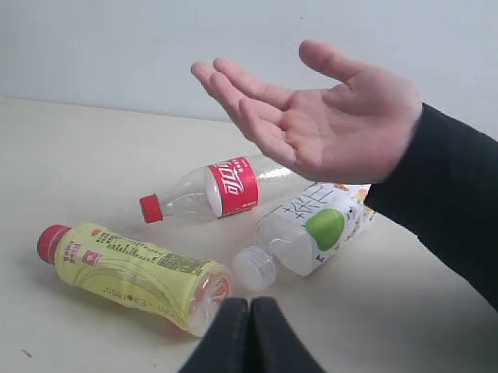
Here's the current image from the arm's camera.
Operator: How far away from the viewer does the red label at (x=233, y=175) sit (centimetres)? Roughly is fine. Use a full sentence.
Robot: The red label at (x=233, y=175) is at a depth of 54 centimetres.
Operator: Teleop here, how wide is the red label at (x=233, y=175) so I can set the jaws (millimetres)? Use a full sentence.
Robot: A grasp on the red label at (x=233, y=175) requires a jaw opening of about 46 millimetres.
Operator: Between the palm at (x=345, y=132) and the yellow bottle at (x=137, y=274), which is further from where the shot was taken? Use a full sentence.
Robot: Of the yellow bottle at (x=137, y=274) and the palm at (x=345, y=132), the more remote from the camera is the yellow bottle.
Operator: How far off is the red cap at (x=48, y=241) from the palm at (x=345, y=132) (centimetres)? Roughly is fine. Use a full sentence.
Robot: The palm at (x=345, y=132) and the red cap at (x=48, y=241) sit about 31 centimetres from each other.
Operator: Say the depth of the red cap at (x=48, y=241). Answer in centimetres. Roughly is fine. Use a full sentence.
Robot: The camera is separated from the red cap at (x=48, y=241) by 46 centimetres.
